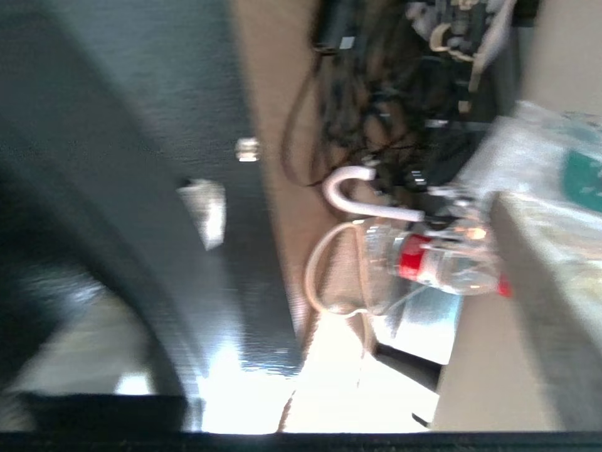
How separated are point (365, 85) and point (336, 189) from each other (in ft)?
0.387

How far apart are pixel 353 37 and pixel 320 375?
16.72 inches

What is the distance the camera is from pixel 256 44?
306 millimetres

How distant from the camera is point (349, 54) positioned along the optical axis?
408 millimetres

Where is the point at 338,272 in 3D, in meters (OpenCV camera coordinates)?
(0.049, 0.060, 0.521)

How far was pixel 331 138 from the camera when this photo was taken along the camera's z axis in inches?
17.03

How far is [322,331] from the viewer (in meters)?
0.525

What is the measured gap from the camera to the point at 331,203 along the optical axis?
464 mm

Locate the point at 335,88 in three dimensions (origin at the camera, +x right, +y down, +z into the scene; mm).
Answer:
(34, -138, 408)

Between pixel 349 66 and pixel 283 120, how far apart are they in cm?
10.9

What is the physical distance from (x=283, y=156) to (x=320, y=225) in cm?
11.5

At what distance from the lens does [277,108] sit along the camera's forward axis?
13.72 inches

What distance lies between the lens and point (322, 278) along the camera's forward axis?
0.497 meters

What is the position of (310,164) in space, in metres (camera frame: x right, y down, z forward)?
(0.009, -0.063, 0.415)

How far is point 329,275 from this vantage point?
0.507m

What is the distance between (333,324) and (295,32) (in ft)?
1.202

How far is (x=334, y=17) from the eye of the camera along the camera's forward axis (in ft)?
1.225
